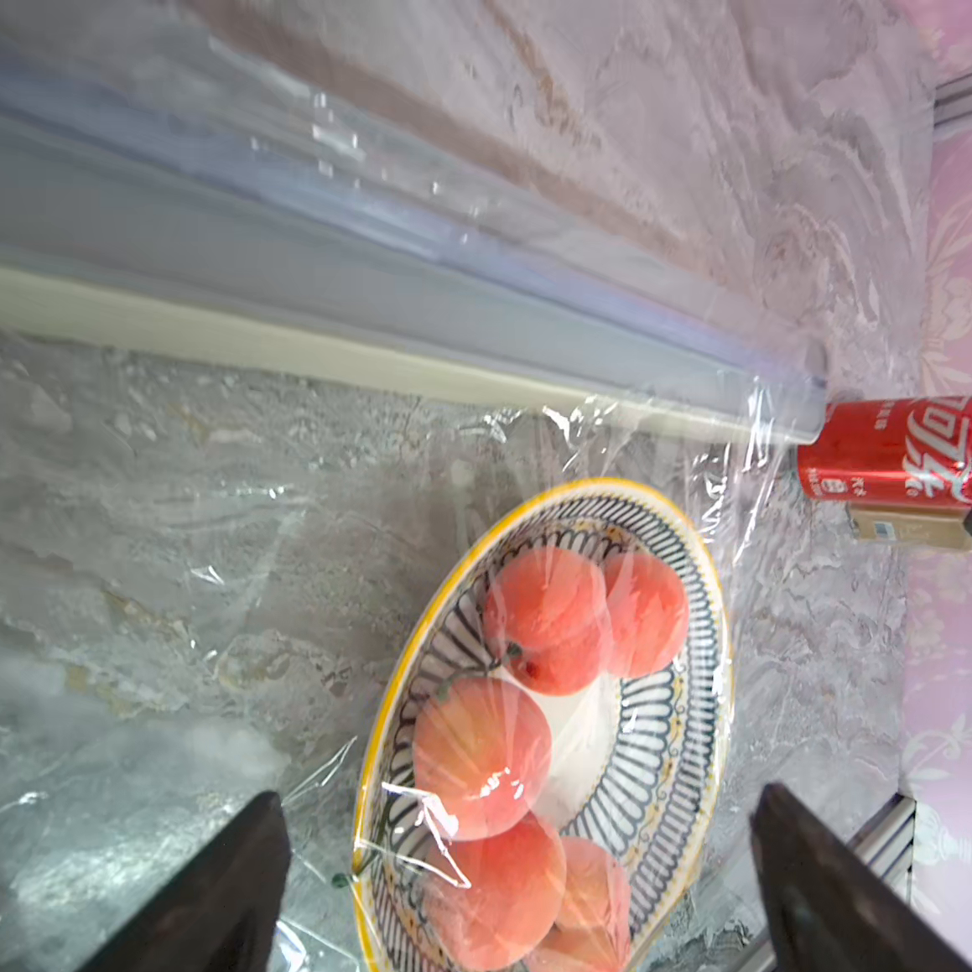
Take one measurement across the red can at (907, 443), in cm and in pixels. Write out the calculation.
True span ≈ 6.3 cm
Endpoints: (907, 399), (907, 506)
Span in pixels = 506 - 399 = 107 px
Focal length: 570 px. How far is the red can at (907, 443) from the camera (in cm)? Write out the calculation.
Distance from the camera = focal length · true span / span in pixels = 570 · 6.3 / 107 = 33.6 cm
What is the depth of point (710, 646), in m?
0.29
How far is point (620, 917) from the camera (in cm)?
22.0
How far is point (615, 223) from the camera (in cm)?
27.5
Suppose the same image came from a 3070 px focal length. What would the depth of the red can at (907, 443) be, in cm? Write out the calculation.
Distance from the camera = focal length · true span / span in pixels = 3070 · 6.3 / 107 = 180.8 cm
